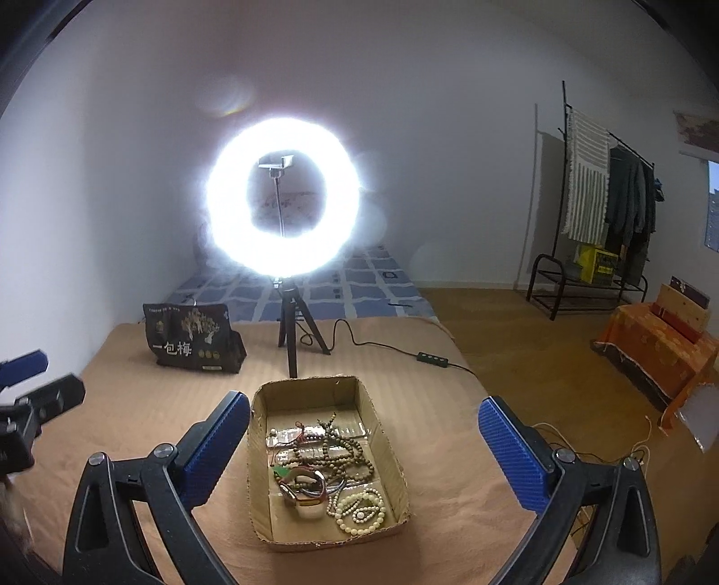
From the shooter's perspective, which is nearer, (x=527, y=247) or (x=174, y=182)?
(x=174, y=182)

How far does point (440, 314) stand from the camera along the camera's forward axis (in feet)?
5.258

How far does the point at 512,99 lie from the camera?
1.365 m

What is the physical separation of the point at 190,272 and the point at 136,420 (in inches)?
37.57

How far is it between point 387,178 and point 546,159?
4.452 feet

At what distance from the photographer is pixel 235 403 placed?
3.87 inches

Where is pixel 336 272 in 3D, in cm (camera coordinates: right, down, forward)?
(-10.7, -17.3, 119.1)

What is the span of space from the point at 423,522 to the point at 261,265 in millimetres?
494

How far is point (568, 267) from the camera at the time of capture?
1532mm

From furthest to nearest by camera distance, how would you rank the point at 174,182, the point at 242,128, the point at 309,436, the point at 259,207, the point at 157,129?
1. the point at 242,128
2. the point at 259,207
3. the point at 174,182
4. the point at 157,129
5. the point at 309,436

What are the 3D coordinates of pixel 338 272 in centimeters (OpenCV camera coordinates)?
(-10.2, -17.7, 119.2)

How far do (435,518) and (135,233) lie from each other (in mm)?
1112

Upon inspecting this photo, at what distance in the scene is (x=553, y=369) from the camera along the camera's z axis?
109.0 centimetres

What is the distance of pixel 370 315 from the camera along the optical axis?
82.1cm

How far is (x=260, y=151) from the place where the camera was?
38.4 centimetres

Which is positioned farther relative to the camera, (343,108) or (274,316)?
(343,108)

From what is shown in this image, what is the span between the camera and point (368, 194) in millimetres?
1638
